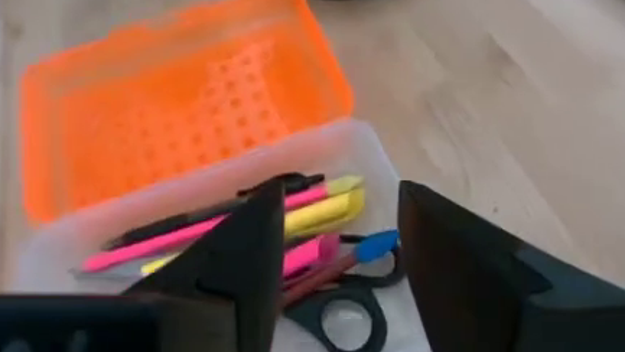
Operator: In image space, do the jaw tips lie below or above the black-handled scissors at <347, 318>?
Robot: above
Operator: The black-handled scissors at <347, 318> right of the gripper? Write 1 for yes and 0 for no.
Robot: 1
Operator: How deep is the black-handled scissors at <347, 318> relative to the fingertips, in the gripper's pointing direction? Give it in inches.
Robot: 3.7 in
